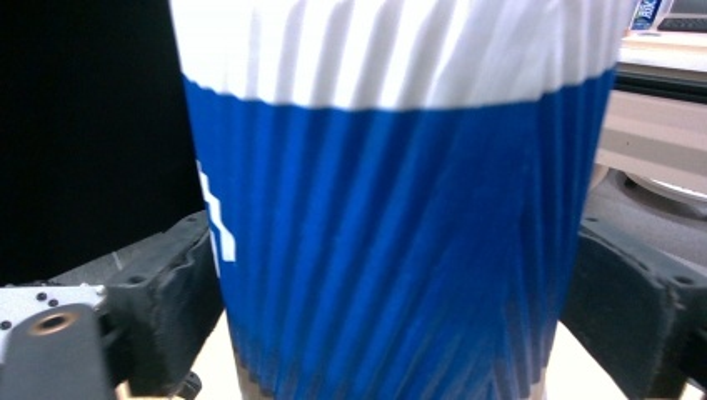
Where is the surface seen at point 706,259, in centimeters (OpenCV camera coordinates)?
(125.2, 20.6, 127.2)

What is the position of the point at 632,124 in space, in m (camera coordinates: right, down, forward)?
(0.931, -0.255, 1.188)

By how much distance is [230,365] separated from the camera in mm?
399

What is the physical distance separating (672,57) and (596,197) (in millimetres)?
771

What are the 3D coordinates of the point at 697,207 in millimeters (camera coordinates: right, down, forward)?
(1445, 27, 1502)

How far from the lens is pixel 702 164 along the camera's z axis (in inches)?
43.22

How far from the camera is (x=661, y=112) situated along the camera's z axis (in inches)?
44.23

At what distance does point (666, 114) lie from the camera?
1.117 metres

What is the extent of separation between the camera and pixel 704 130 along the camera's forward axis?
3.508ft

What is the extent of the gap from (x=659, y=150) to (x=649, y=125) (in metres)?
0.089

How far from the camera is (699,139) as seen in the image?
3.559ft

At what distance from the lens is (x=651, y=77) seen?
84.7cm

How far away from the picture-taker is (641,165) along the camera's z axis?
3.979ft

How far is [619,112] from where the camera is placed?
1.200 meters

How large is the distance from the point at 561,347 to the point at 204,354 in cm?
39.9
